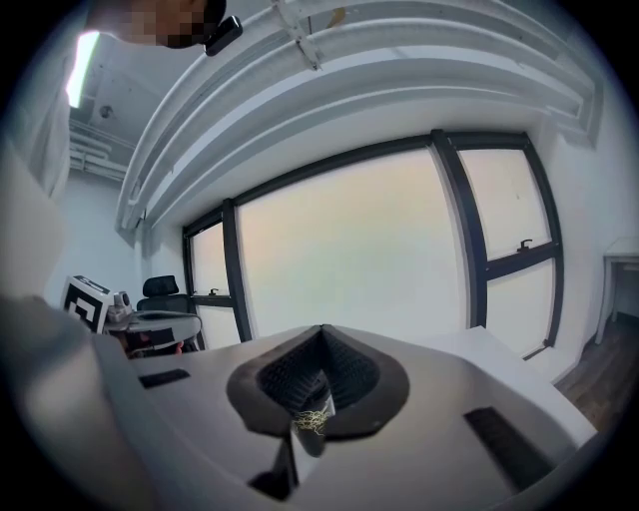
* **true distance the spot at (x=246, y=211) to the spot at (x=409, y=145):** 144.5 cm
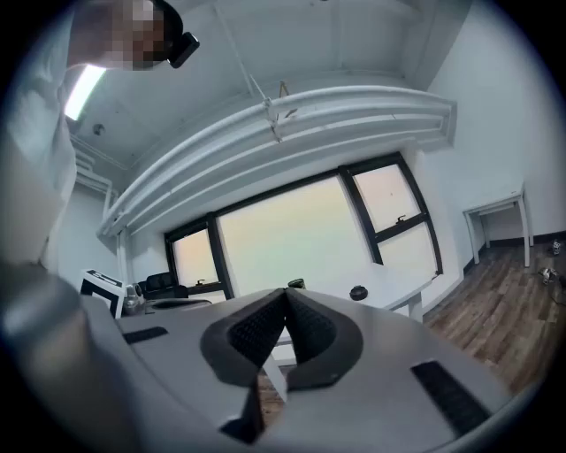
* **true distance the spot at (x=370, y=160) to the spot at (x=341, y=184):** 54.4 cm
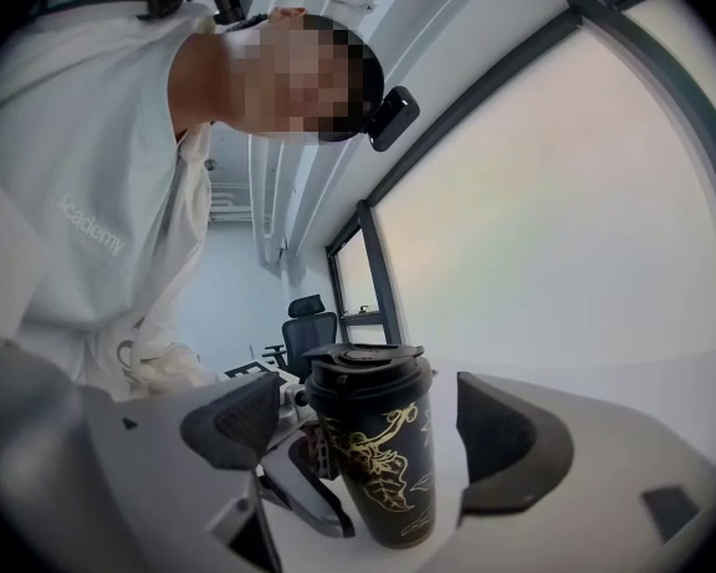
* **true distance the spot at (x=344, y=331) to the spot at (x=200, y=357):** 231.3 cm
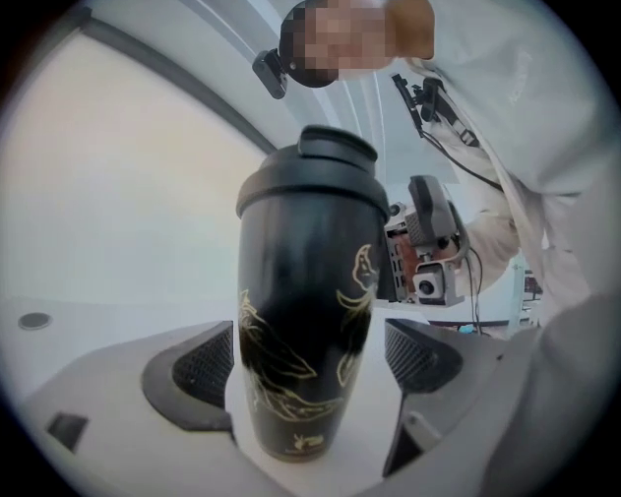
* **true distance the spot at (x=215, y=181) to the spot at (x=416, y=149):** 225.9 cm
